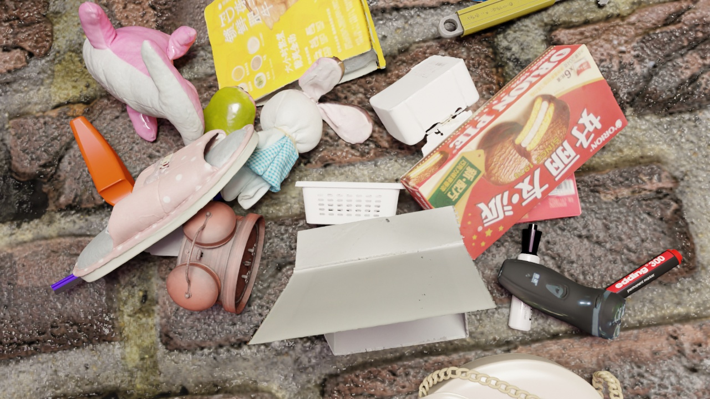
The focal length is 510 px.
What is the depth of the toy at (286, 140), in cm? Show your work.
Edges: (222, 196), (367, 112)
True size ≈ 20.6 cm
Apparent size = √((367 − 222)² + (196 − 112)²) = 168 px
Depth = focal length × true size ÷ apparent size = 510 × 20.6 ÷ 168 = 62.5 cm
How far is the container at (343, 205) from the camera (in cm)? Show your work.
Edges: (295, 186), (403, 186)
True size ≈ 13.1 cm
Apparent size = 403 − 295 = 108 px
Depth = focal length × true size ÷ apparent size = 510 × 13.1 ÷ 108 = 61.9 cm
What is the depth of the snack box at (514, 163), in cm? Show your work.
Edges: (422, 208), (593, 57)
True size ≈ 25.4 cm
Apparent size = √((593 − 422)² + (208 − 57)²) = 228 px
Depth = focal length × true size ÷ apparent size = 510 × 25.4 ÷ 228 = 56.8 cm
